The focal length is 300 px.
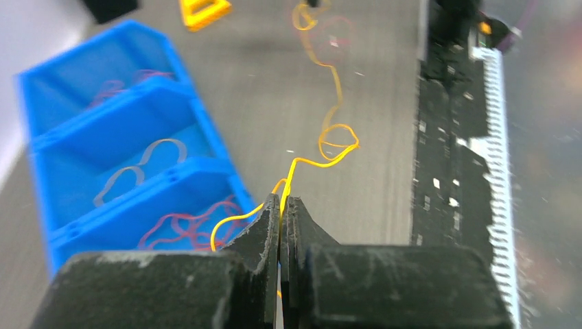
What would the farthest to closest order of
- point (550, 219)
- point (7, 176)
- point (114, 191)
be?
point (7, 176) > point (114, 191) > point (550, 219)

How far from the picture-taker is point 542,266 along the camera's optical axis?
14.54 inches

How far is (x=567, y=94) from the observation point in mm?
450

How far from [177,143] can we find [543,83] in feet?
1.979

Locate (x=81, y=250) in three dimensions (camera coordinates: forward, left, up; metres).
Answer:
(0.378, 0.270, -0.110)

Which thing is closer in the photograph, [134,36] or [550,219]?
[550,219]

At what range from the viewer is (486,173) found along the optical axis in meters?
0.420

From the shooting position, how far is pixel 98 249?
0.396 metres

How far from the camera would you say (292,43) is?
1.852 feet

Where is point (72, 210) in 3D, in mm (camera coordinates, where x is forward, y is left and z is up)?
(412, 307, -63)

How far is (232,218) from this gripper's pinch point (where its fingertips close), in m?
0.310

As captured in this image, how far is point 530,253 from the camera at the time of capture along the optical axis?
0.377m

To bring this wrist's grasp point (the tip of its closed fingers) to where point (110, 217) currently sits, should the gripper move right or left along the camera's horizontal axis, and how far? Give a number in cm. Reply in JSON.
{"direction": "left", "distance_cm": 21.5}

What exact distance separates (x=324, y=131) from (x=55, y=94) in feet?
1.546

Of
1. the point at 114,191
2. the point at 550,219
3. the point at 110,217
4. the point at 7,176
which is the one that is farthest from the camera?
the point at 7,176

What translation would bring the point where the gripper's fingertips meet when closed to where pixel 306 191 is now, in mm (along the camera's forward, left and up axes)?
(302, -27, -22)

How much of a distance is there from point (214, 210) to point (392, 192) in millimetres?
269

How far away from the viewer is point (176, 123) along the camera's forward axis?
0.502 m

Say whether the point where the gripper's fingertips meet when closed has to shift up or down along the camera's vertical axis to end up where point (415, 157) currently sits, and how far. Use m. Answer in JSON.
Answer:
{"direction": "up", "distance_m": 0.030}

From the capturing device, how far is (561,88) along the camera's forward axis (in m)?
0.454

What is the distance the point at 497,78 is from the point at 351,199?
314 mm

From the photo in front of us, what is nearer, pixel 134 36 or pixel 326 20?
pixel 134 36

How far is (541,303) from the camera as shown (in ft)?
1.166

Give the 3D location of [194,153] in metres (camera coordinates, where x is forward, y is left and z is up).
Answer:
(0.499, 0.162, 0.019)

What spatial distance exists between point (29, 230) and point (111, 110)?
0.890 feet

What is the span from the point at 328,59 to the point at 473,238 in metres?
0.370

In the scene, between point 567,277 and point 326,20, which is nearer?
point 567,277
